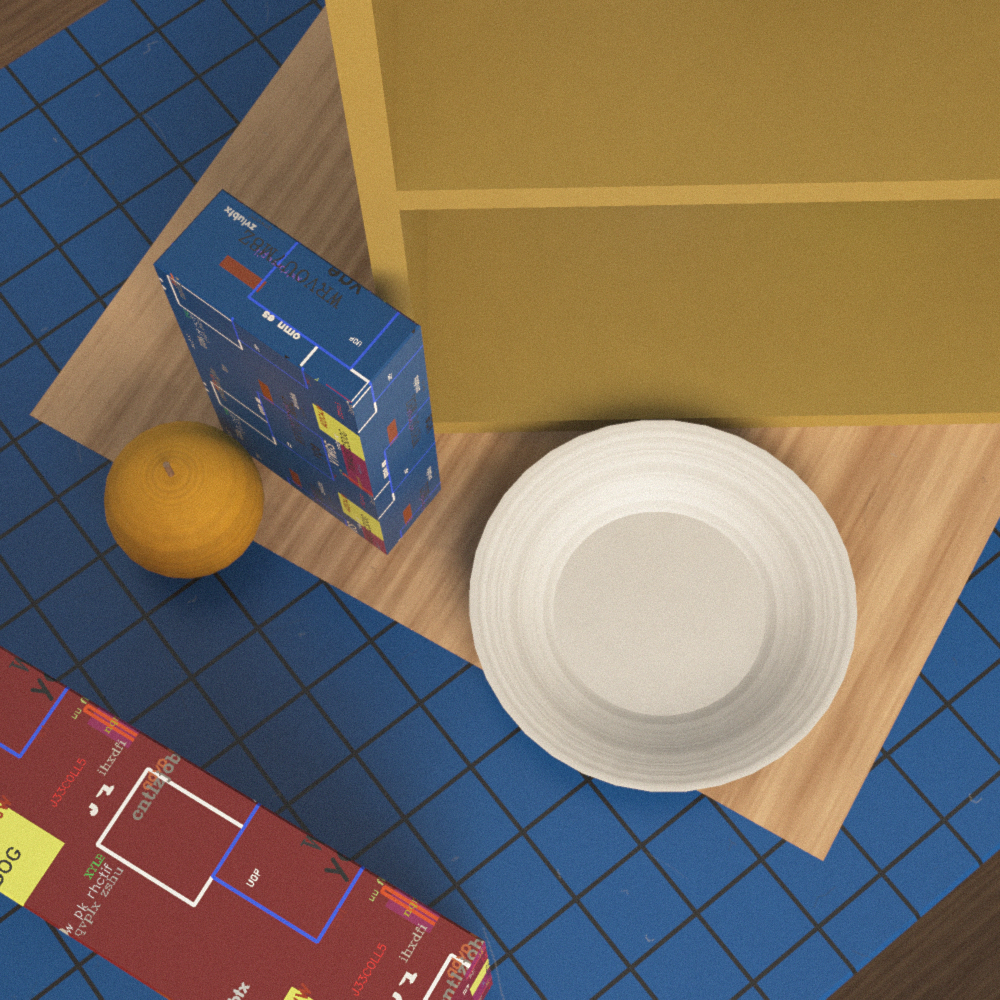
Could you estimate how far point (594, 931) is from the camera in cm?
67.6

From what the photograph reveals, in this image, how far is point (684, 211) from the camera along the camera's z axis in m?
0.768

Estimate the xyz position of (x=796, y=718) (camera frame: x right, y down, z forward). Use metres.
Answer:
(0.115, 0.085, 0.684)

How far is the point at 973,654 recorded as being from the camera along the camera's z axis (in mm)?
712

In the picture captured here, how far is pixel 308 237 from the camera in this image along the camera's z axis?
780 millimetres

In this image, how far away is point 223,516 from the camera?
0.683 m

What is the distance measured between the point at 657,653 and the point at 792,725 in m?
0.062

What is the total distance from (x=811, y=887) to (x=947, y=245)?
0.282 meters

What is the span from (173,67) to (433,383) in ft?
0.677

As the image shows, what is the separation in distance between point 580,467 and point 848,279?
0.480ft

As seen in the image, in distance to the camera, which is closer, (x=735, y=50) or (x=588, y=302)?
(x=735, y=50)

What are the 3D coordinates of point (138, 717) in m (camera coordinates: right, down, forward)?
(-0.145, 0.087, 0.707)

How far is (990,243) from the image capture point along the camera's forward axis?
0.761 m

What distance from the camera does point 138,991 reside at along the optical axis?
0.670 m

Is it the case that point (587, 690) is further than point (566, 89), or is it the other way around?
point (587, 690)

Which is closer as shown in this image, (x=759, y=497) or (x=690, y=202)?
(x=690, y=202)

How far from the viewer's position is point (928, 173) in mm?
555
